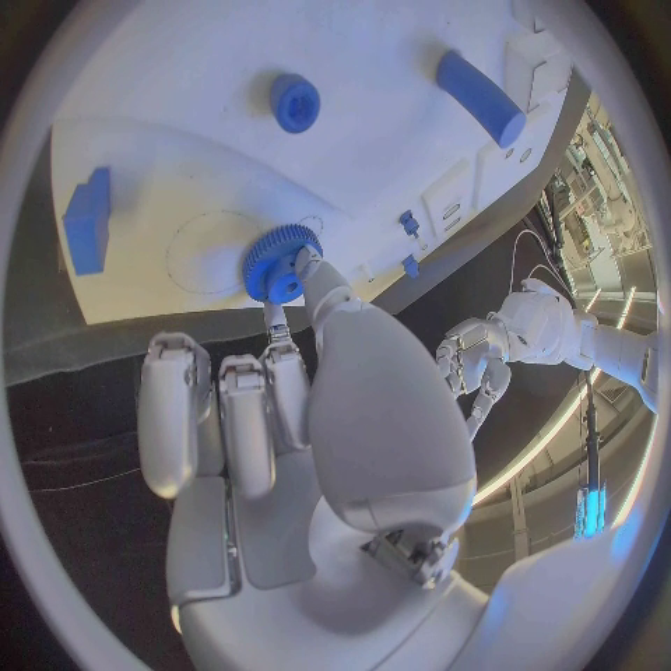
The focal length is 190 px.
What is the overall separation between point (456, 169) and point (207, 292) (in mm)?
225

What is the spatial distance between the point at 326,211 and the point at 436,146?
90mm

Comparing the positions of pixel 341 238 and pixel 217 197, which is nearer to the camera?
pixel 217 197

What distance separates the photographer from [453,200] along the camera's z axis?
154 mm

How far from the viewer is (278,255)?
0.387ft

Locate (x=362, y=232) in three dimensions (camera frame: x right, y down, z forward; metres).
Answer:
(0.031, -0.075, 0.161)

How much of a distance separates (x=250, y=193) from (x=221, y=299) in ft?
0.290

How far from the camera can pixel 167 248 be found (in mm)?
76

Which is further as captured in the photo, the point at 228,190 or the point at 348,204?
the point at 348,204

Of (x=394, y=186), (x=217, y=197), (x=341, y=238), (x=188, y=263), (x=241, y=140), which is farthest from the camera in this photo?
(x=341, y=238)

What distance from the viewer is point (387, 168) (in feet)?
0.306

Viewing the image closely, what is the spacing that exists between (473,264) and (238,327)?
0.775 m

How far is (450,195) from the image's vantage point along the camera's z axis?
14.4 cm

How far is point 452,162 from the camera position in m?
0.115

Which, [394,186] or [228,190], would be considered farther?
[394,186]

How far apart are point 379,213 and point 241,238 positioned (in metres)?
0.112

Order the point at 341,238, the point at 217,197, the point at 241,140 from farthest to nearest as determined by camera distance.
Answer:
1. the point at 341,238
2. the point at 217,197
3. the point at 241,140

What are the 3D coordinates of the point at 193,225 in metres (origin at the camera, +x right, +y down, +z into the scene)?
(-0.069, -0.045, 0.076)

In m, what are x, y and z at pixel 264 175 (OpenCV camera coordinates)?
(-0.031, -0.062, 0.076)

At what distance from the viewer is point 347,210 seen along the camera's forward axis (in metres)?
0.110

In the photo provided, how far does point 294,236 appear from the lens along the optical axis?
0.114 metres

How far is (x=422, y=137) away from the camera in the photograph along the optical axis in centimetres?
8.2

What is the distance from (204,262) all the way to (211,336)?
11.2 centimetres
